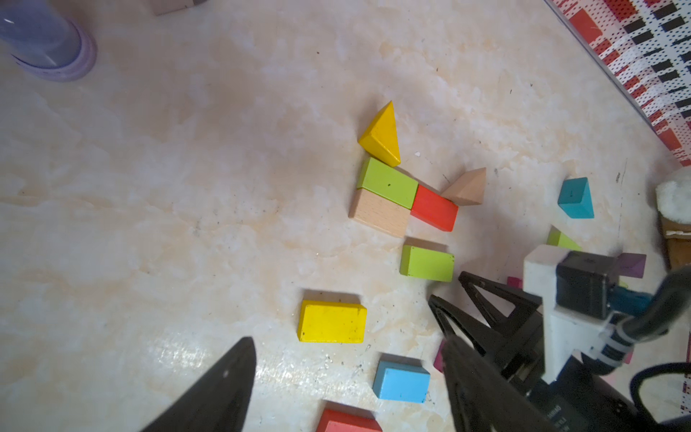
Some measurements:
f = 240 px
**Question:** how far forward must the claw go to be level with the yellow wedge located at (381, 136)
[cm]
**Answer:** 16.8 cm

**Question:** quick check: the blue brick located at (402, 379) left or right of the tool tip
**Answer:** Right

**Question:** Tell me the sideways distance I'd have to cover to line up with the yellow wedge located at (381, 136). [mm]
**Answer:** Right: 30 mm

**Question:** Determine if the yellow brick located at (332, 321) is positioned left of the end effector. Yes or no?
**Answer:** Yes

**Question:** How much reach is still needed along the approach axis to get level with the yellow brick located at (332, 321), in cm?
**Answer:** 9.1 cm

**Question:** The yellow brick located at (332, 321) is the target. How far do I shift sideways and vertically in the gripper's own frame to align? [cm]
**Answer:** Left: 1.5 cm and down: 9.1 cm

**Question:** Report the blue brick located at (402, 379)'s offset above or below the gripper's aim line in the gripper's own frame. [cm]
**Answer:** Down: 16.1 cm

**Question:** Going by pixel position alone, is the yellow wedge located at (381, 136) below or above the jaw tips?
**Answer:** Above

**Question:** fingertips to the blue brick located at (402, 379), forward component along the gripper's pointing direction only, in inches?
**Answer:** 3.4 in

